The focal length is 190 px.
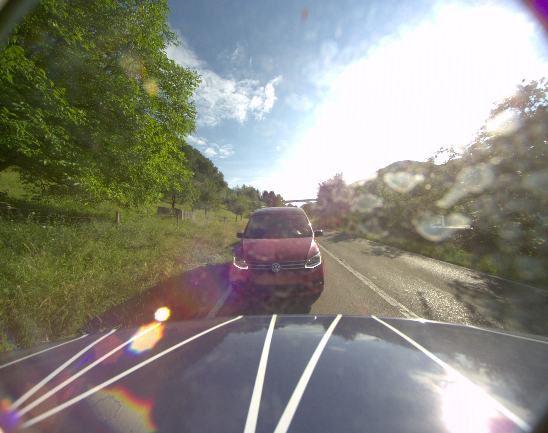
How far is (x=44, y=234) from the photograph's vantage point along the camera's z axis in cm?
492

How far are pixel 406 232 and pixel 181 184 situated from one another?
17.8 m

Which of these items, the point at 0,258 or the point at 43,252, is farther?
the point at 43,252

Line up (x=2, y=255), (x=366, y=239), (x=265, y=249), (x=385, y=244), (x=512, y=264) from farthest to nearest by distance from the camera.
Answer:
(x=366, y=239)
(x=385, y=244)
(x=512, y=264)
(x=2, y=255)
(x=265, y=249)

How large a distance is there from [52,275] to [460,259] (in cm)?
1050

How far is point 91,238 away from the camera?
5.72m

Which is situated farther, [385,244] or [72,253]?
[385,244]

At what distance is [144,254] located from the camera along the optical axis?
6.19 metres

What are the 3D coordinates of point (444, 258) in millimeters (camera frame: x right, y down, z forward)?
(5546, 1305, 6302)

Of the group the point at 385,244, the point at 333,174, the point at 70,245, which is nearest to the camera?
the point at 70,245

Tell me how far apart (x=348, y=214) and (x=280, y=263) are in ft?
81.1

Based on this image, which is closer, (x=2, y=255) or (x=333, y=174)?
(x=2, y=255)

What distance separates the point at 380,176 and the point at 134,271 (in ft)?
84.3

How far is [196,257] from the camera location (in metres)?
6.66

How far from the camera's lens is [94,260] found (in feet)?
16.1

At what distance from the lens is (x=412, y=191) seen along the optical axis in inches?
695

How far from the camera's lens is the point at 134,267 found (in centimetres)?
517

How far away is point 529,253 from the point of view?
588cm

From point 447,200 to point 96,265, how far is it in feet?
46.5

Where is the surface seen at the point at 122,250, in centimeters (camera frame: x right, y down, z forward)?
(-493, 103, 624)

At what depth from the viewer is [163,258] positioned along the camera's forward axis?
5841mm

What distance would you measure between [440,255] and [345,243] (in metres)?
4.42

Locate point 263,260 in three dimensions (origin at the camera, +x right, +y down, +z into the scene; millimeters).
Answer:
(-195, 725, 3312)
